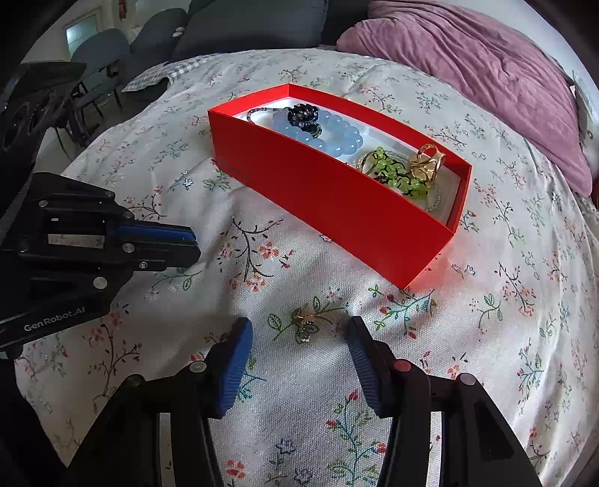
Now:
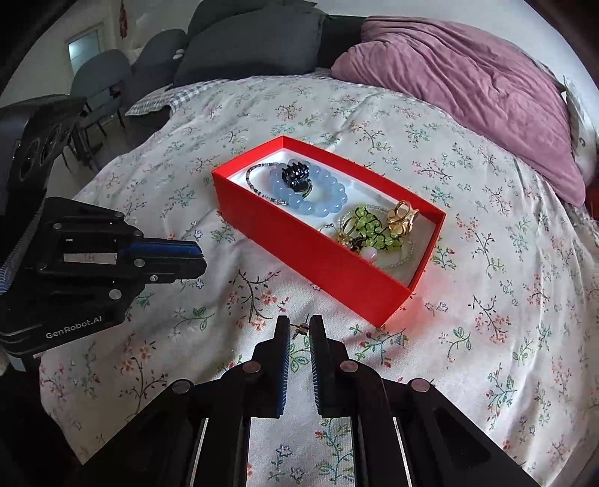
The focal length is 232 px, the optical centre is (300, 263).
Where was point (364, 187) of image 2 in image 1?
[380, 134]
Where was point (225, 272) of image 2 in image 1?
[217, 224]
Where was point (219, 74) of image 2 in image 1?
[219, 49]
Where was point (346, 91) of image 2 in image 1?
[353, 59]
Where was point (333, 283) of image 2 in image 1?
[350, 230]
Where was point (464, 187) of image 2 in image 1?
[479, 156]
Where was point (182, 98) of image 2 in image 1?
[181, 70]
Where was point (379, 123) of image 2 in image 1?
[388, 87]
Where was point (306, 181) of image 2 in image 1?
[314, 125]
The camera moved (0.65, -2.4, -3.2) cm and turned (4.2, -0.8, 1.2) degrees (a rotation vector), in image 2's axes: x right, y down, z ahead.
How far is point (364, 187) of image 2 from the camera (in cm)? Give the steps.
Match in image 1: (380, 134)
Lens distortion: too large to triangulate
Depth by eye ≈ 18.9 cm
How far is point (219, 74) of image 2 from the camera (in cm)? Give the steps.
Match in image 1: (219, 49)
Lens distortion: too large to triangulate
Depth by eye ≈ 60.6 cm
